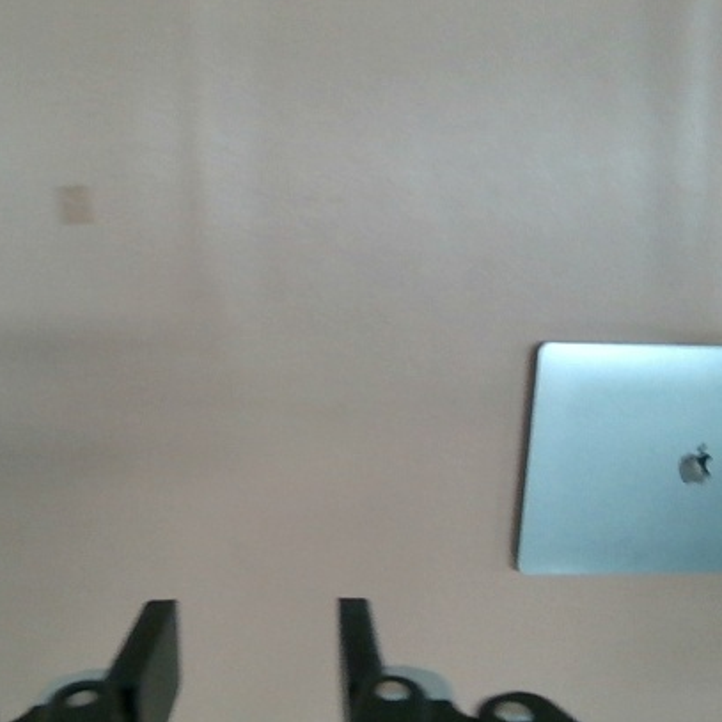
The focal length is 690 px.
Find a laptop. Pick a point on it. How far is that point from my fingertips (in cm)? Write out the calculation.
Where the fingertips would meet: at (258, 636), depth ~ 16.4 cm
Laptop: at (680, 458), depth ~ 60.8 cm
Forward = object depth - fingertip depth = 60.8 - 16.4 = 44.4 cm
Right of the fingertips ~ 34.7 cm
Down from the fingertips ~ 1.1 cm
Total distance = sqrt(forward**2 + right**2 + down**2) = sqrt(44.4**2 + 34.7**2 + 1.1**2) = 56.4 cm
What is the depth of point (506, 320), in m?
0.577
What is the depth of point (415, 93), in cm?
53.5
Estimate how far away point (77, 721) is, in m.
0.110
